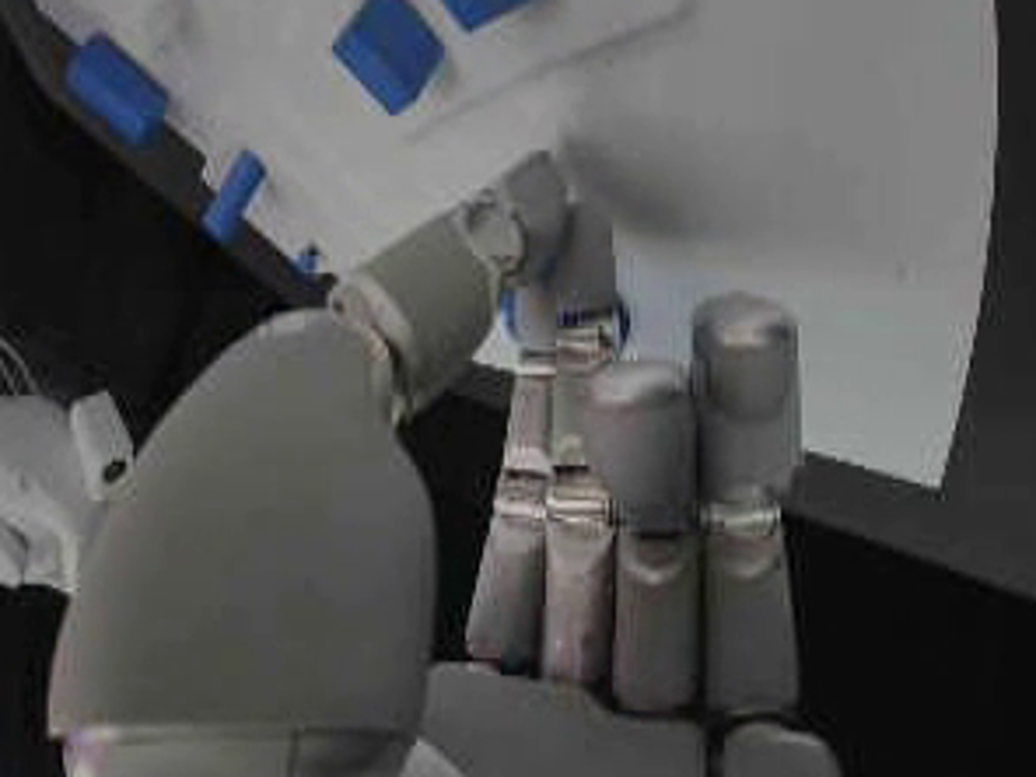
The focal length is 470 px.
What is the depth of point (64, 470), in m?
0.260
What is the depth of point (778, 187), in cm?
9.0
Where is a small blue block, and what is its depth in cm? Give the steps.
Position in the image: (390, 43)
Edges: (357, 11), (423, 82)
Size in pixels = sqrt((423 - 357)^2 + (82 - 11)^2) = 97 px
Physical size ≈ 2.0 cm
Depth = focal length * physical size / size in pixels = 470 * 2.0 / 97 = 9.7 cm
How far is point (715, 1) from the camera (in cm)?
6.7
